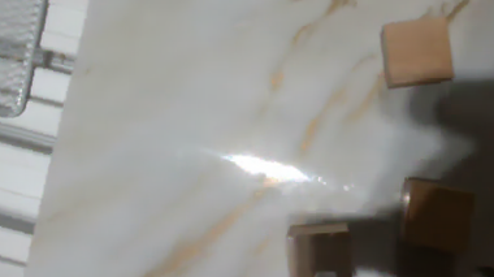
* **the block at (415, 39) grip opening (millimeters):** 31
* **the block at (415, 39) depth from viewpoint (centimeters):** 28.0
